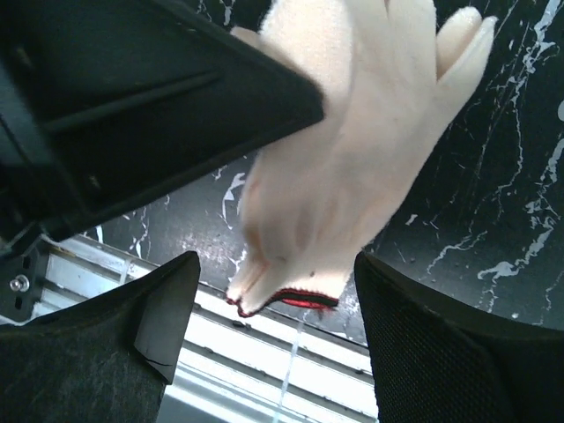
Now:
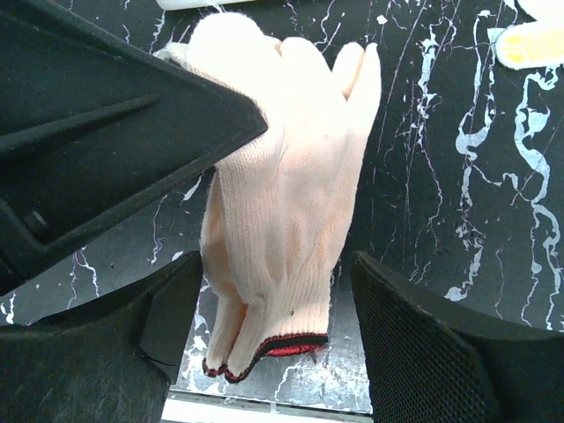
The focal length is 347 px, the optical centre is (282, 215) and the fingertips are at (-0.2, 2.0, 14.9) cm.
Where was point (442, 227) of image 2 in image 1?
[511, 199]
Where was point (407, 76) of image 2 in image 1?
[523, 17]
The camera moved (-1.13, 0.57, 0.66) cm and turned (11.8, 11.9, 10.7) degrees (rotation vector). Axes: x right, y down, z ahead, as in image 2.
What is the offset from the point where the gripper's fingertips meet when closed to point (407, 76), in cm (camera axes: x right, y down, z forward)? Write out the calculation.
Same point in image 1: (523, 17)
Lens distortion: small
Without the rotation = (523, 17) rotated by (-11.8, -11.9, -10.7) degrees = (387, 89)
Shift in x = 387 − 407 = -20 px
Pixels from centre = 387 − 282 = 105 px
Depth = (focal length × move right − pixels from centre × move ahead) ÷ shift = (347 × (-1.13) − 105 × 0.66) ÷ (-20) = (-392.11 − 69.3) ÷ (-20) = -461.41 ÷ (-20) = 23.1 cm
Right of the camera ≈ 8.4 cm
Down from the camera ≈ -9.4 cm
Offset = (right, down, depth) − fingertips = (8.4, -9.4, 23.1) − (-0.2, 2.0, 14.9) = (8.6, -11.4, 8.2) cm
Is that point where the fingertips would close? no
